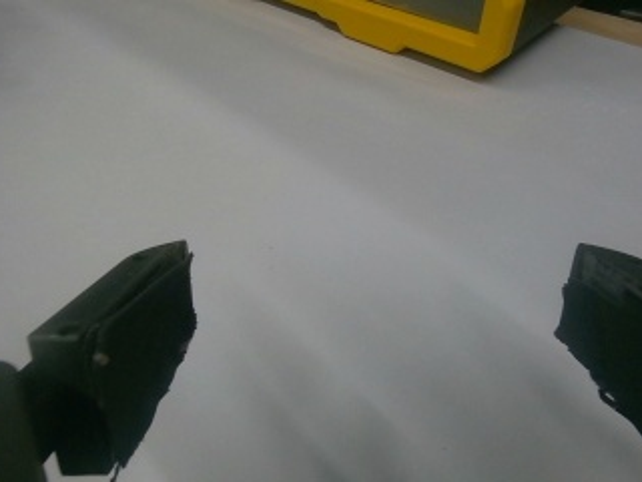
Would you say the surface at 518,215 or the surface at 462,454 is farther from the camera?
surface at 518,215
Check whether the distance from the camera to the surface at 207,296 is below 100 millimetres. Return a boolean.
False
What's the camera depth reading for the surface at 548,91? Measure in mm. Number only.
271
